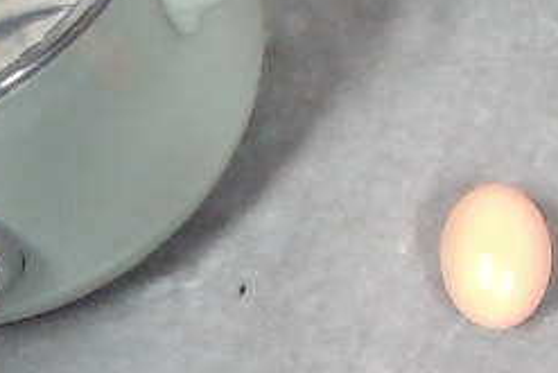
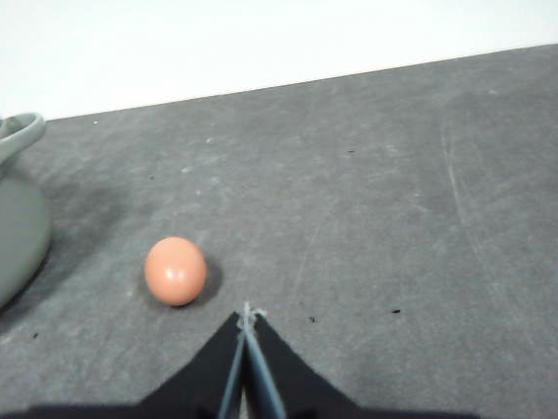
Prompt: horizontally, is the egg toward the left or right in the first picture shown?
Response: right

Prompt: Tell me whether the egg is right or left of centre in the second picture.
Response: left

